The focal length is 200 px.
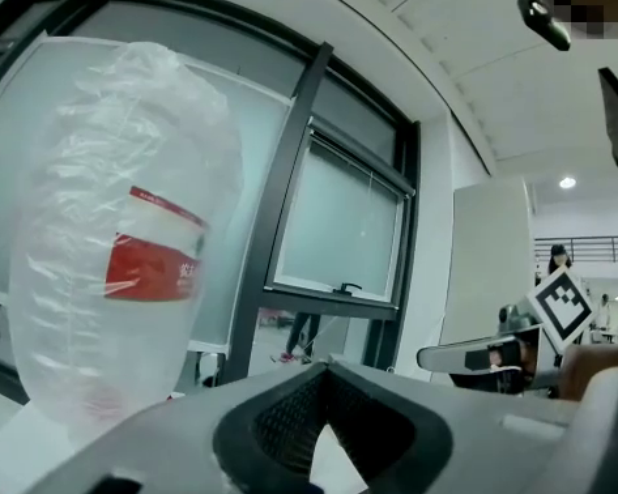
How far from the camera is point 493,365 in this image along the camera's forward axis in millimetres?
119

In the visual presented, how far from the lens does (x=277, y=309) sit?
0.779 metres

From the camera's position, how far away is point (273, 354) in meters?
0.931

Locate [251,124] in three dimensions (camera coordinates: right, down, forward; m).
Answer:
(-0.268, -0.561, 0.833)

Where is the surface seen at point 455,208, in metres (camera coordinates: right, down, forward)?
(0.875, -0.253, 1.012)

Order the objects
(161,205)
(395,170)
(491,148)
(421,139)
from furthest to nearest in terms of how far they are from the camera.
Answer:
(491,148) → (421,139) → (395,170) → (161,205)

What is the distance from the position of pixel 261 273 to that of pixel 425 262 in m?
0.962

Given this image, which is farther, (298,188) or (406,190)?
(406,190)

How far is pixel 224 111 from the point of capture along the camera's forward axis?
0.684 ft

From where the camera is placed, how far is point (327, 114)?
1128mm

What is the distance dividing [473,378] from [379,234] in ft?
3.621

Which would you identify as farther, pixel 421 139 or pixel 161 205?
pixel 421 139

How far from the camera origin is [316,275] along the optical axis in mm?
943

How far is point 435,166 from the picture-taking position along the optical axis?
3.944 feet

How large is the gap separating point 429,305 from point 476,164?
1.562 m

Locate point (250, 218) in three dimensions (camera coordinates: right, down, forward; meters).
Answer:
(-0.240, -0.117, 0.801)

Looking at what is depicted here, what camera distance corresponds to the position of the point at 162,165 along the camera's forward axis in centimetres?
16.5

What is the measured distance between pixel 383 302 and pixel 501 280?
0.651 meters

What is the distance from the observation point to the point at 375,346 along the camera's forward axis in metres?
1.181

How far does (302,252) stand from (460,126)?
5.999ft

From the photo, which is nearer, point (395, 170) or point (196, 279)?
point (196, 279)

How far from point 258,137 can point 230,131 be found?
716 mm

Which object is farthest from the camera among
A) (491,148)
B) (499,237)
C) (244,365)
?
(491,148)
